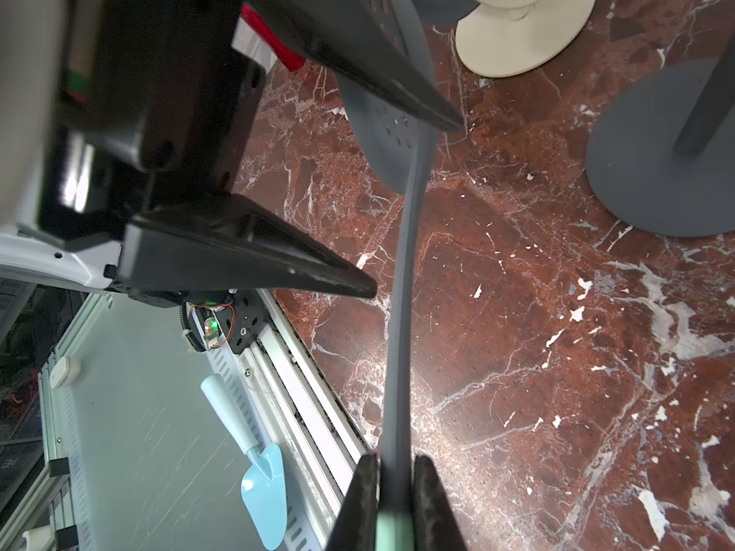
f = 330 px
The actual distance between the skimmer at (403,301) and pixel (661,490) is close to 24.8 centimetres.
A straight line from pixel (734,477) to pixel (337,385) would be 32.0 centimetres long.
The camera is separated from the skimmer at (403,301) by 11.1 centimetres.
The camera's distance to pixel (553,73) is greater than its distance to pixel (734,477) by 12.4 centimetres.
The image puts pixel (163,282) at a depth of 10.4 centimetres.
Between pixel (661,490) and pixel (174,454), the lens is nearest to pixel (661,490).
